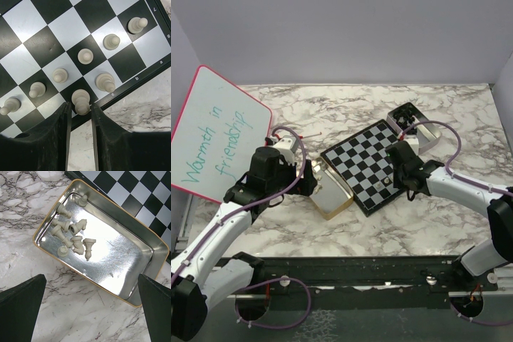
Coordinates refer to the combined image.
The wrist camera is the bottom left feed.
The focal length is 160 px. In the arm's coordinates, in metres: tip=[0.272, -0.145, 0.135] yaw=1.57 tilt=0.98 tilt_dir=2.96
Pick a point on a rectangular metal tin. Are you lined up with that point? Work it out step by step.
Rectangular metal tin: pixel (117, 255)
Where the gripper would land if lowered vertically: (75, 274)
Offset right in the picture ≈ 0.077 m
Offset up in the picture ≈ 0.033 m
Picture right, in the arm's axes = (cos(yaw), sin(yaw)) = (cos(1.57), sin(1.57)) = (0.001, 1.000)
Picture up, in the arm's axes = (-sin(yaw), cos(yaw)) = (-1.000, 0.001)
Move = offset right * picture right + offset up * picture up = 0.077 * (0.001, 1.000) + 0.033 * (-1.000, 0.001) = (-0.033, 0.077) m
Target = tip + move = (0.272, -0.145) + (-0.033, 0.077) = (0.239, -0.068) m
Distance to move = sqrt((-0.033)^2 + 0.077^2) = 0.084 m
Lined up (within 0.02 m)? 0.084 >= 0.02, so no
